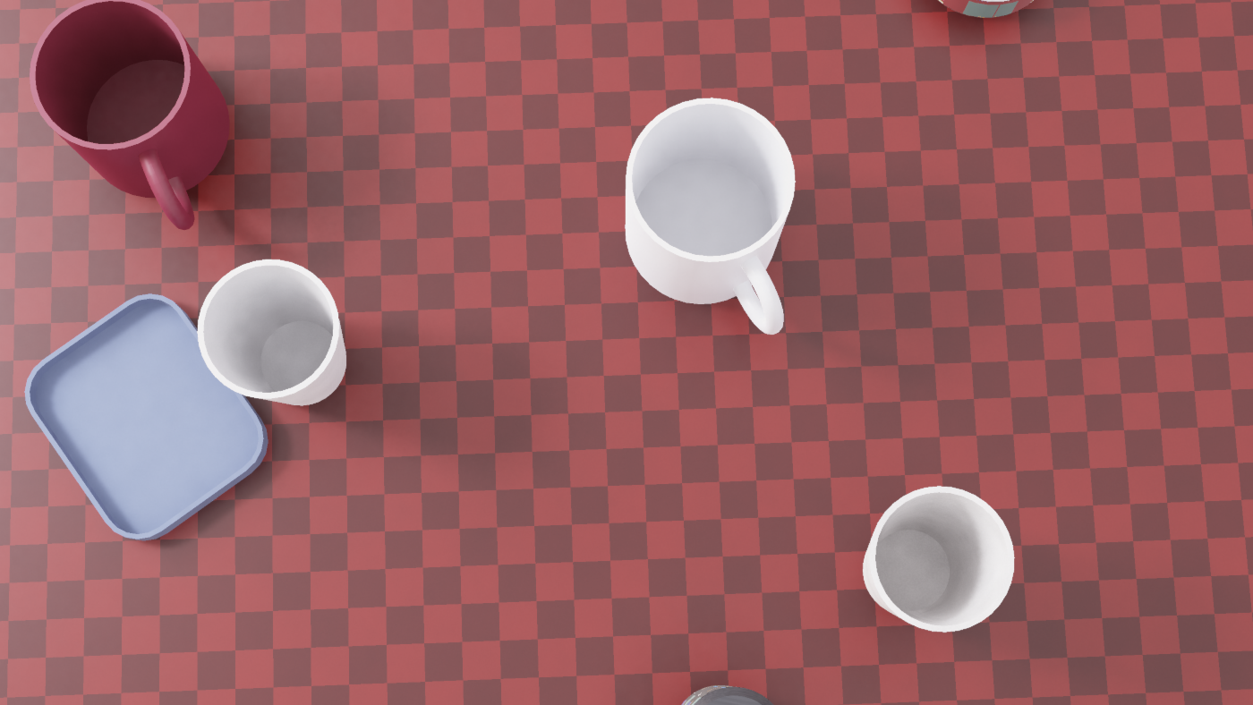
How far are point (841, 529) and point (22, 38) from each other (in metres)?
0.555

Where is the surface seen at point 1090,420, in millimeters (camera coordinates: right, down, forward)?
(263, 38, 1061)

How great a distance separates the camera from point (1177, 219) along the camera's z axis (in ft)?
3.547

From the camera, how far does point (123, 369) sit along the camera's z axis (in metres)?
1.061

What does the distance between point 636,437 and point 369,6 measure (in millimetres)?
300

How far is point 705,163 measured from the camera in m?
1.082

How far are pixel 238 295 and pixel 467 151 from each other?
0.171m

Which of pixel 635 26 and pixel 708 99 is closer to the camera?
pixel 708 99

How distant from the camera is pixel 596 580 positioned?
1.045 metres

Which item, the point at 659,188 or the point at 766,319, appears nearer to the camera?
the point at 766,319

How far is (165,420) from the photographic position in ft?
3.465

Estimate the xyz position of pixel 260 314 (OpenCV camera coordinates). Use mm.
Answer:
(-202, -21, 1032)

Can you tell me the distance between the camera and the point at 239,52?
109.6 cm

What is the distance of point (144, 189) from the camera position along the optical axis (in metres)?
1.062

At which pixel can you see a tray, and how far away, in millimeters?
(144, 418), 1056 millimeters

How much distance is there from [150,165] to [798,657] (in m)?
0.442

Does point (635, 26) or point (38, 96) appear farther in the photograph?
point (635, 26)

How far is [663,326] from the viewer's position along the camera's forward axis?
106.9 centimetres
